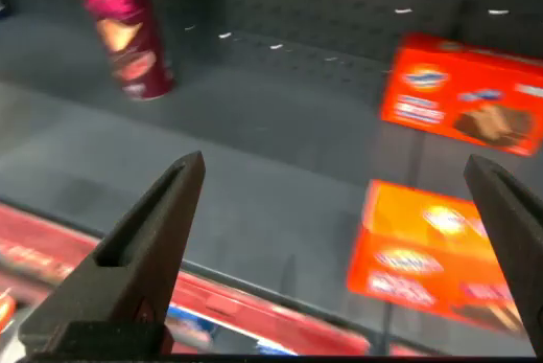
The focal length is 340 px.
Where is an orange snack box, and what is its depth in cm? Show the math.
Position in the image: (485, 96)
Opposite edges: (473, 142), (495, 51)
Size in pixels = √((495 − 473)² + (142 − 51)²) = 94 px
True size ≈ 10.3 cm
Depth = focal length × true size / size in pixels = 340 × 10.3 / 94 = 37.3 cm
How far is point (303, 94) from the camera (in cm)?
42.9
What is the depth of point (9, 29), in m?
0.49
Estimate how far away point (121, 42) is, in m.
0.37
